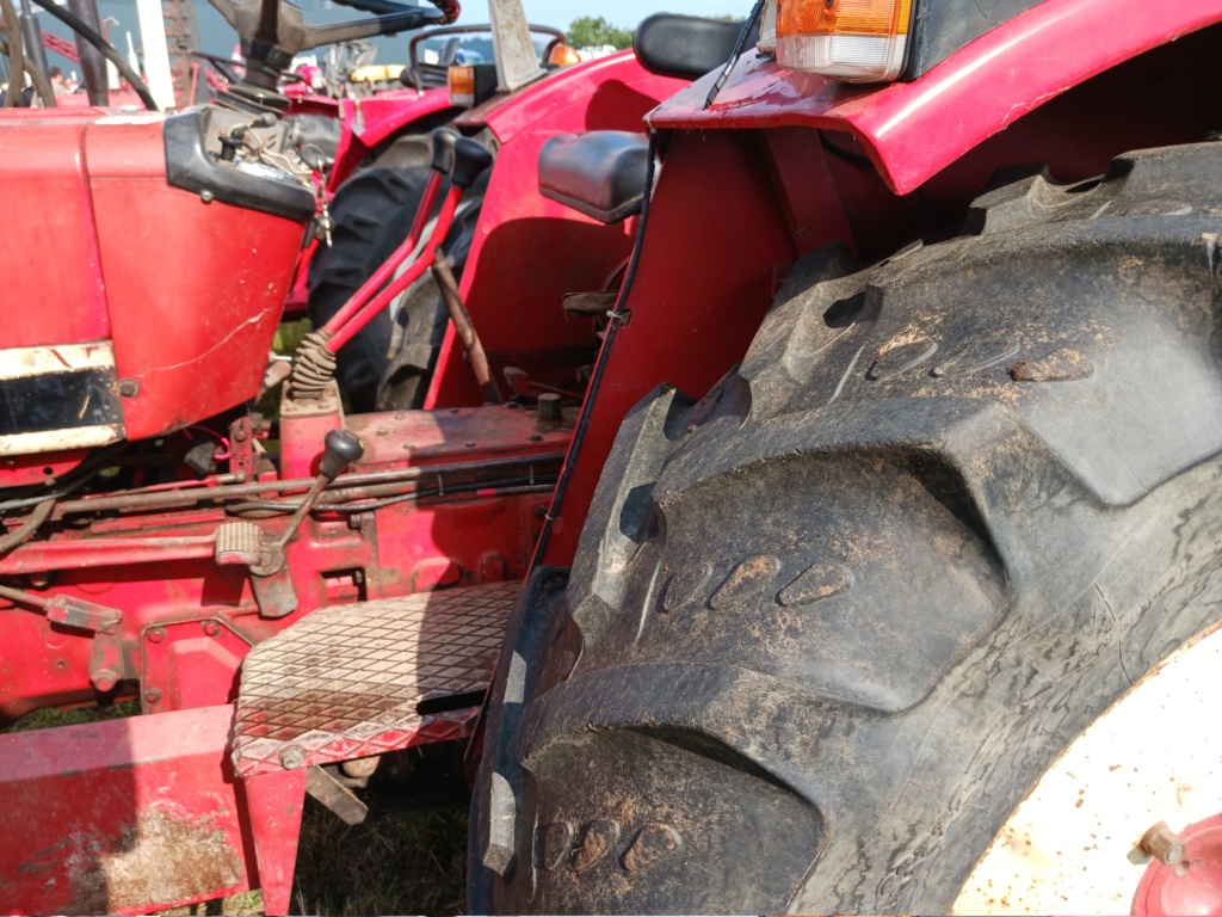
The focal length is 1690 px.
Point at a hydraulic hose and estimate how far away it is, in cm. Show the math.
Location: (602, 361)
Opposite edges: (528, 576), (655, 136)
Apparent size = √((655 - 528)² + (576 - 136)²) = 458 px
Actual size ≈ 63.5 cm
Depth = focal length × actual size / apparent size = 1690 × 63.5 / 458 = 234.3 cm
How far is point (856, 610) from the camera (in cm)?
176.3
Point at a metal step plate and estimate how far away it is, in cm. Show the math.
Location: (368, 677)
Opposite edges: (234, 733), (512, 607)
Apparent size = √((512 - 234)² + (733 - 607)²) = 305 px
Actual size ≈ 44.9 cm
Depth = focal length × actual size / apparent size = 1690 × 44.9 / 305 = 248.8 cm
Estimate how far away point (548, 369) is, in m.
3.391
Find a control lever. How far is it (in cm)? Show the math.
Location: (271, 553)
Opposite edges: (254, 599), (350, 434)
Apparent size = √((350 - 254)² + (599 - 434)²) = 191 px
Actual size ≈ 29.5 cm
Depth = focal length × actual size / apparent size = 1690 × 29.5 / 191 = 261.0 cm
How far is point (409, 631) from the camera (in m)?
2.612
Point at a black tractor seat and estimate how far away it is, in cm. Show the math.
Location: (596, 172)
Opposite edges: (539, 166), (645, 179)
Apparent size = √((645 - 539)² + (179 - 166)²) = 107 px
Actual size ≈ 17.4 cm
Depth = focal length × actual size / apparent size = 1690 × 17.4 / 107 = 274.8 cm
